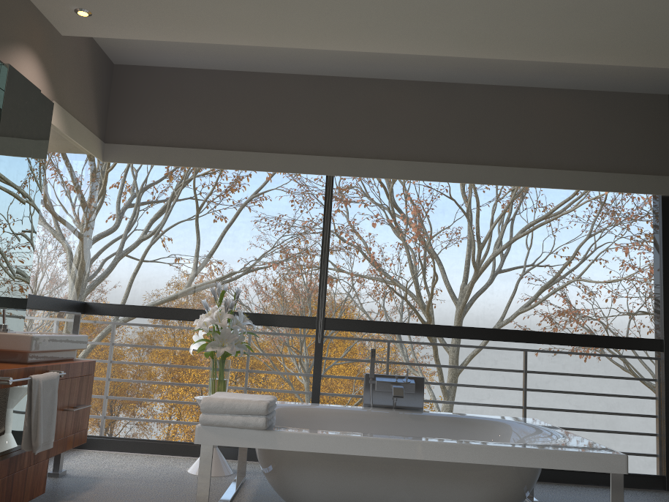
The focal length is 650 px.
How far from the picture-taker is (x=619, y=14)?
3.55m

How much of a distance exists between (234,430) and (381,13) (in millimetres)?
2404

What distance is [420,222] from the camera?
1826 centimetres

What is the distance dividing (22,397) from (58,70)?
7.21ft

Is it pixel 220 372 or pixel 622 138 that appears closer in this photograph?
pixel 220 372

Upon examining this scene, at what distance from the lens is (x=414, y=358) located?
18950 mm

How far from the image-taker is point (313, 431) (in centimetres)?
302

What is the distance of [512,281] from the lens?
674 centimetres

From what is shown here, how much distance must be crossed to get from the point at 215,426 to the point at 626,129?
3.95 meters

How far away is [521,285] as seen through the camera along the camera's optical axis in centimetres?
676

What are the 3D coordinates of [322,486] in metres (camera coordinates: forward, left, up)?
(3.21, 0.06, -1.16)

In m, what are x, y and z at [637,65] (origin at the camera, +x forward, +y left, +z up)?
(4.16, -1.95, 1.19)

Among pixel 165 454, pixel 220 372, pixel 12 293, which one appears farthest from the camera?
pixel 165 454

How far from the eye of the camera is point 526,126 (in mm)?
5102

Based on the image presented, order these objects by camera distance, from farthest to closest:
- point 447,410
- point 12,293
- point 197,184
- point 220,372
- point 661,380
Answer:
point 447,410 → point 661,380 → point 197,184 → point 220,372 → point 12,293

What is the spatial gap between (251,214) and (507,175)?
10.3ft

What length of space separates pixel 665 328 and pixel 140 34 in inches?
169

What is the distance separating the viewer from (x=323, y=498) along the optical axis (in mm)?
3241

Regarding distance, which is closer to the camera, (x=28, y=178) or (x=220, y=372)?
(x=28, y=178)

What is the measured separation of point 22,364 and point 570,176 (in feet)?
13.1

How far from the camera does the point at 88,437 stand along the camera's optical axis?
4.83 meters

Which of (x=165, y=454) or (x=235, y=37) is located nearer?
(x=235, y=37)

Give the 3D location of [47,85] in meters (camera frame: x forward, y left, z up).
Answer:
(4.05, 1.82, 1.05)
